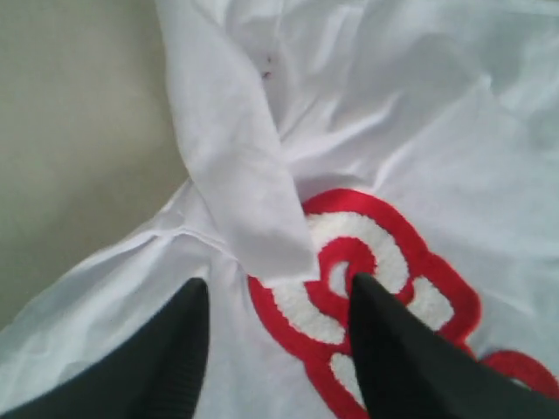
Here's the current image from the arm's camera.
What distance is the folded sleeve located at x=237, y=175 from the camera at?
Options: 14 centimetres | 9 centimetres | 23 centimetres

23 centimetres

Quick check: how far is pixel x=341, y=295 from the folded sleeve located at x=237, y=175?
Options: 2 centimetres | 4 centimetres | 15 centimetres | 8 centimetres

8 centimetres

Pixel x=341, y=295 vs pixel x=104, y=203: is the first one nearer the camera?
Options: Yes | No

Yes

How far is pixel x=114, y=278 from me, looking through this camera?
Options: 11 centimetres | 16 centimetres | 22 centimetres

22 centimetres

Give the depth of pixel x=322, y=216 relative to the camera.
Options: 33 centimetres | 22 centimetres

22 centimetres

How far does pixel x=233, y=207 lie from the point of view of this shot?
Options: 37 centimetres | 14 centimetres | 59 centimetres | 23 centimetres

23 centimetres

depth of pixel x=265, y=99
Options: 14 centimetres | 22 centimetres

22 centimetres

